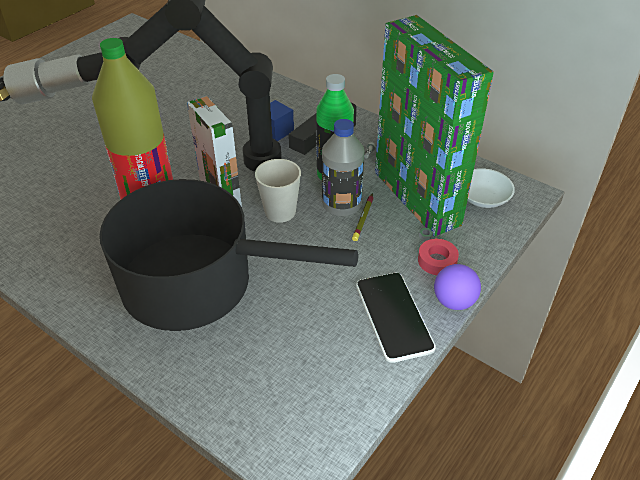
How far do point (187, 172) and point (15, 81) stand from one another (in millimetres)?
310

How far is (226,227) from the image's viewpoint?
3.391 feet

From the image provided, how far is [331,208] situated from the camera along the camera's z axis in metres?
1.104

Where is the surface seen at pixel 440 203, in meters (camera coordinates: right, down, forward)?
(0.185, -0.056, 1.022)

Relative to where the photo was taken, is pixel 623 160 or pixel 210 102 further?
pixel 623 160

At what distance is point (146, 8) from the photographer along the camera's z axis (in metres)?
3.511

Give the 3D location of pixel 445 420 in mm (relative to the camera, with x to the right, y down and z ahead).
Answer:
(338, 487, 1792)

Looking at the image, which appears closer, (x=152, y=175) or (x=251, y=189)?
(x=152, y=175)

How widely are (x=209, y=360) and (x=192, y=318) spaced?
65 millimetres

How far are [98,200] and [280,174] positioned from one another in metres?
0.319

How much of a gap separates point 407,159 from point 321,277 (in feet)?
0.780

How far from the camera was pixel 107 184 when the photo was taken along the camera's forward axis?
1.168 m

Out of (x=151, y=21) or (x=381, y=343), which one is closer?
(x=381, y=343)

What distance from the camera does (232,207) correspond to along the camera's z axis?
0.985 metres

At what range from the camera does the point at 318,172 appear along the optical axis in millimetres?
1172

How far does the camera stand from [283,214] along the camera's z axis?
3.554ft

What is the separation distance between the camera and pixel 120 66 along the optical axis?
0.905 metres
